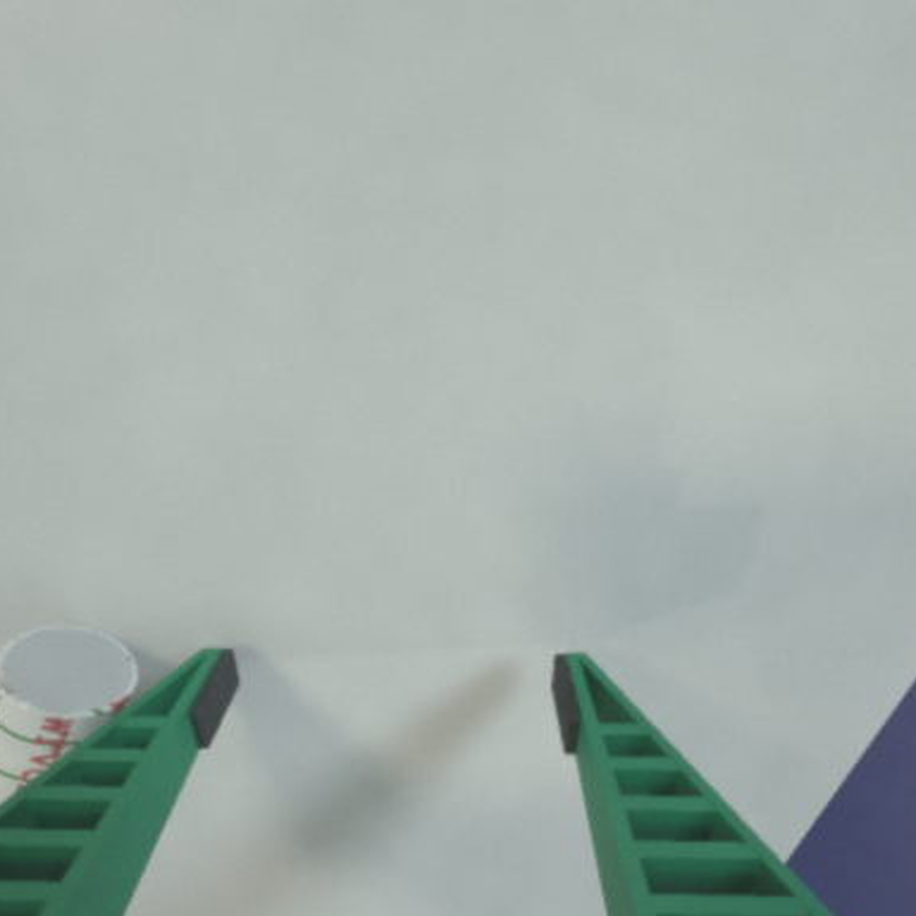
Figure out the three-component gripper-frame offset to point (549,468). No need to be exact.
24 millimeters to the right, 31 millimeters up, 8 millimeters forward

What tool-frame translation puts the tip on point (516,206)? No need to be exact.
17 millimeters to the right, 65 millimeters up, 8 millimeters forward

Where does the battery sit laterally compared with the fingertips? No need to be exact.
46 millimeters to the left

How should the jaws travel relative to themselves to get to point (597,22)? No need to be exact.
25 millimeters to the right, 83 millimeters up, 9 millimeters forward

